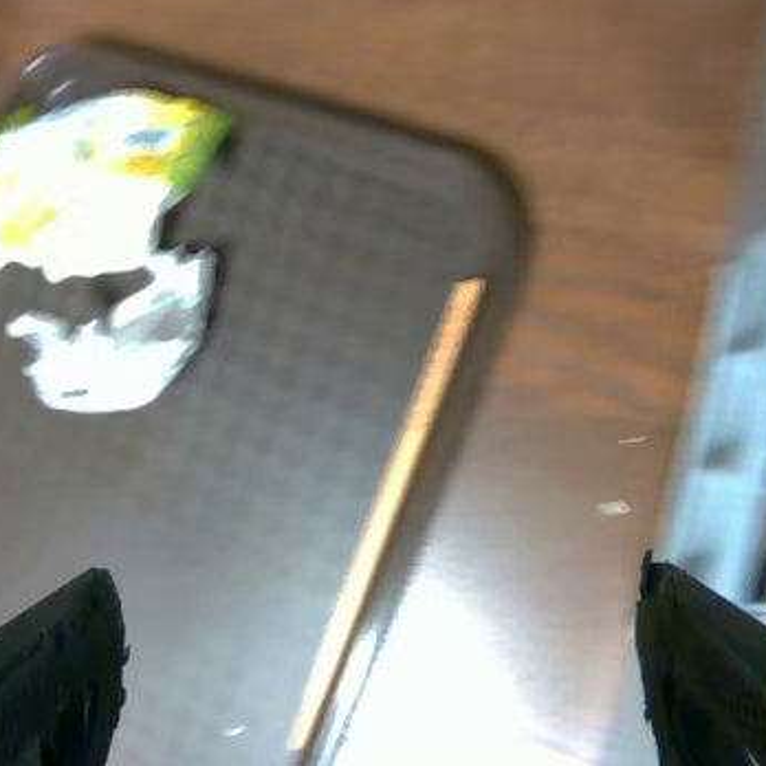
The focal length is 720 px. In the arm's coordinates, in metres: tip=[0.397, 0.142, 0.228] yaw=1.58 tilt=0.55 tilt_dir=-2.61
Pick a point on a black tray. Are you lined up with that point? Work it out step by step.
Black tray: at (203, 494)
Where the gripper would land: (522, 464)
Offset right in the image: about -0.160 m
Offset up in the image: about -0.020 m
Image right, in the arm's axes = (cos(yaw), sin(yaw)) = (cos(1.58), sin(1.58)) = (-0.009, 1.000)
Image up, in the arm's axes = (-sin(yaw), cos(yaw)) = (-1.000, -0.009)
Move = offset right * image right + offset up * image up = -0.160 * (-0.009, 1.000) + (-0.020) * (-1.000, -0.009) = (0.021, -0.160) m
Goal = tip + move = (0.397, 0.142) + (0.021, -0.160) = (0.418, -0.018) m
Distance to move = sqrt(0.021^2 + (-0.160)^2) = 0.161 m
Lined up (within 0.02 m)? 0.161 >= 0.02, so no
